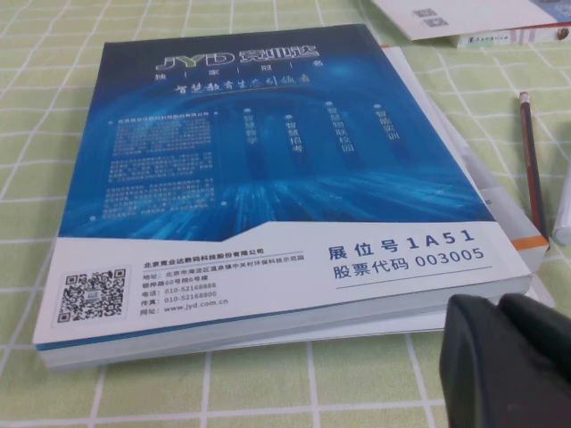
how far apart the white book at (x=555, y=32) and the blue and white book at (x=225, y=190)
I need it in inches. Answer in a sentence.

Taking depth into account, the white book at (x=555, y=32) and the blue and white book at (x=225, y=190) are 15.6 in apart.

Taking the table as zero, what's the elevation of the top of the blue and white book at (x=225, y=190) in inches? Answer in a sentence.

Measured up from the table, the highest point of the blue and white book at (x=225, y=190) is at 1.7 in.

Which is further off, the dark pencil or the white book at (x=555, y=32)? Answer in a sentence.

Checking the dark pencil against the white book at (x=555, y=32), the farther from the camera turns out to be the white book.

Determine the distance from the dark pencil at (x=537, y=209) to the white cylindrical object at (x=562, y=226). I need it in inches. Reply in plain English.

Straight-line distance, the dark pencil at (x=537, y=209) to the white cylindrical object at (x=562, y=226): 0.8 in.

